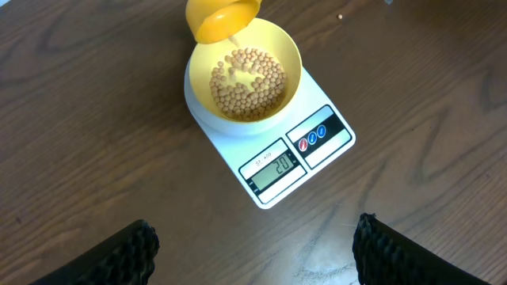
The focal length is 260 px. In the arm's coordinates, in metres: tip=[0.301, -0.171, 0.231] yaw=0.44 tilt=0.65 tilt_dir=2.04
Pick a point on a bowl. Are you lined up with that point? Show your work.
Bowl: pixel (289, 55)
Where the gripper would land if it went straight down: (257, 206)
Offset right in the picture ≈ 0.034 m
Offset up in the picture ≈ 0.166 m
Picture right, in the arm's axes = (cos(yaw), sin(yaw)) = (cos(0.44), sin(0.44)) = (0.905, 0.426)
Picture up, in the arm's axes = (-sin(yaw), cos(yaw)) = (-0.426, 0.905)
Move = offset right × picture right + offset up × picture up = 0.034 × (0.905, 0.426) + 0.166 × (-0.426, 0.905) = (-0.040, 0.165) m
New position = tip + move = (0.301, -0.171) + (-0.040, 0.165) = (0.261, -0.006) m
Distance to move = √((-0.040)² + 0.165²) = 0.170 m
Lined up (within 0.02 m)? 0.170 ≥ 0.02, so no
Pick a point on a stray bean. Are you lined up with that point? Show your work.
Stray bean: pixel (341, 16)
Where the gripper would land if it went straight down: (257, 206)
Offset right in the picture ≈ 0.118 m
Offset up in the picture ≈ 0.266 m
Picture right, in the arm's axes = (cos(yaw), sin(yaw)) = (cos(0.44), sin(0.44)) = (0.905, 0.426)
Picture up, in the arm's axes = (-sin(yaw), cos(yaw)) = (-0.426, 0.905)
Move = offset right × picture right + offset up × picture up = 0.118 × (0.905, 0.426) + 0.266 × (-0.426, 0.905) = (-0.007, 0.291) m
New position = tip + move = (0.301, -0.171) + (-0.007, 0.291) = (0.294, 0.120) m
Distance to move = √((-0.007)² + 0.291²) = 0.291 m
Lined up (within 0.02 m)? 0.291 ≥ 0.02, so no
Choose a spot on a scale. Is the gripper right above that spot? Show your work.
Scale: pixel (318, 138)
Where the gripper would land if it went straight down: (257, 206)
Offset right in the picture ≈ 0.075 m
Offset up in the picture ≈ 0.083 m
Picture right, in the arm's axes = (cos(yaw), sin(yaw)) = (cos(0.44), sin(0.44)) = (0.905, 0.426)
Picture up, in the arm's axes = (-sin(yaw), cos(yaw)) = (-0.426, 0.905)
Move = offset right × picture right + offset up × picture up = 0.075 × (0.905, 0.426) + 0.083 × (-0.426, 0.905) = (0.033, 0.107) m
New position = tip + move = (0.301, -0.171) + (0.033, 0.107) = (0.334, -0.064) m
Distance to move = √(0.033² + 0.107²) = 0.112 m
Lined up (within 0.02 m)? 0.112 ≥ 0.02, so no
